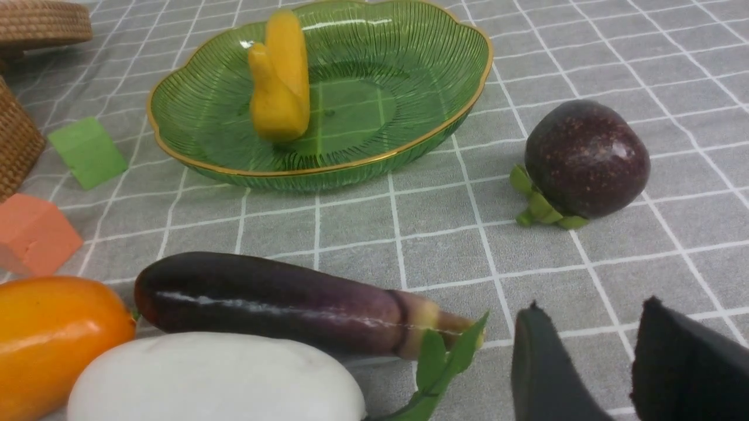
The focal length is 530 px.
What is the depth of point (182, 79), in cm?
41.6
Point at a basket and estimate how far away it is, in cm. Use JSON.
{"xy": [21, 141], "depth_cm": 40.9}
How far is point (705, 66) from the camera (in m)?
0.393
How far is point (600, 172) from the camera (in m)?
0.261
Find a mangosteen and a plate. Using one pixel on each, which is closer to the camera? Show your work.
Mangosteen: pixel (583, 176), depth ≈ 26.3 cm
Plate: pixel (399, 60), depth ≈ 45.1 cm
Comparison: 26.3 < 45.1
Closer: mangosteen
